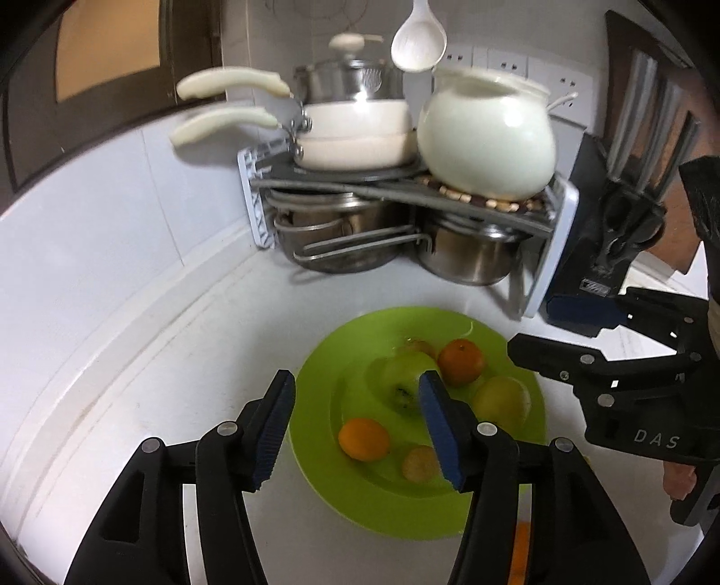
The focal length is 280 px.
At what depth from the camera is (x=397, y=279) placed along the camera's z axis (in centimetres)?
36.4

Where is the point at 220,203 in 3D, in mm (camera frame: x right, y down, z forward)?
(-198, -148, 347)

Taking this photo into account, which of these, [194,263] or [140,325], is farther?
[194,263]

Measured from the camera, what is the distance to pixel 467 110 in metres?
0.184

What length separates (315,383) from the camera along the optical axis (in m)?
0.231

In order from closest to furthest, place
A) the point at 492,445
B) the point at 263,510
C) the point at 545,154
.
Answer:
the point at 492,445, the point at 263,510, the point at 545,154

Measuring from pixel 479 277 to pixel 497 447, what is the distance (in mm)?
304

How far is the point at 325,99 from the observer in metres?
0.256

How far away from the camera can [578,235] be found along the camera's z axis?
0.222 metres

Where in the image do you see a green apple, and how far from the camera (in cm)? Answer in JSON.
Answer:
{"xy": [401, 373], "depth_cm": 19.9}

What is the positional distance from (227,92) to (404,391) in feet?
1.642

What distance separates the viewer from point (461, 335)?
26.8 centimetres

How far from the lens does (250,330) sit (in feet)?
0.993

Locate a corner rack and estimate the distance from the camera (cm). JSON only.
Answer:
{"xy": [405, 189], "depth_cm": 26.8}

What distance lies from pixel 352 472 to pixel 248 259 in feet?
1.152

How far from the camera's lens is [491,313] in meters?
0.309

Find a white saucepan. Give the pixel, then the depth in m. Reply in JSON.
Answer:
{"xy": [356, 130], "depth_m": 0.265}

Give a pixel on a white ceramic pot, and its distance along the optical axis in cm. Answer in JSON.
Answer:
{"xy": [488, 134], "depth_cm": 18.6}

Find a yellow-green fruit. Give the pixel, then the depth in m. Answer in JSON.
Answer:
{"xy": [501, 398], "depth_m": 0.175}

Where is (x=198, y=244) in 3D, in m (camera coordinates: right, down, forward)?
(-0.224, -0.086, 0.338)

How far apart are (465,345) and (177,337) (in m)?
0.327

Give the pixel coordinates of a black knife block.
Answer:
[594, 250]

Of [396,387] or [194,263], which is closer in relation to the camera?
[396,387]
